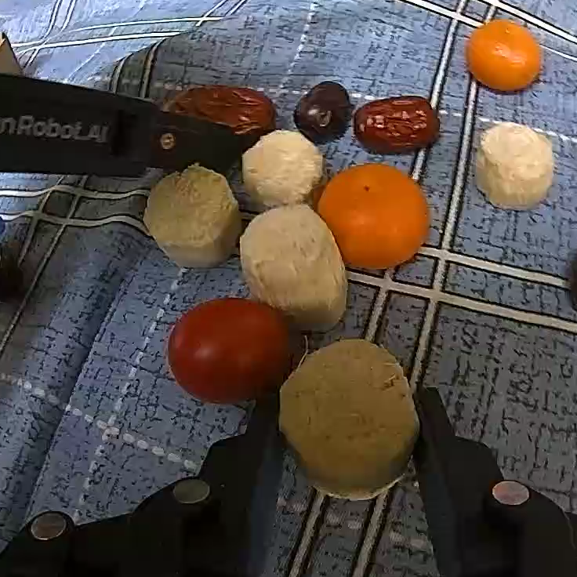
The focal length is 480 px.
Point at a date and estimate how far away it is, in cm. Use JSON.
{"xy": [226, 107], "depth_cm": 17.4}
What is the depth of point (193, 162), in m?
0.149
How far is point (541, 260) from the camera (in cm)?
14.7
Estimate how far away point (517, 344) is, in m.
0.134
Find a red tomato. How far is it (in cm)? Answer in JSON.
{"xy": [229, 349], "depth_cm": 11.3}
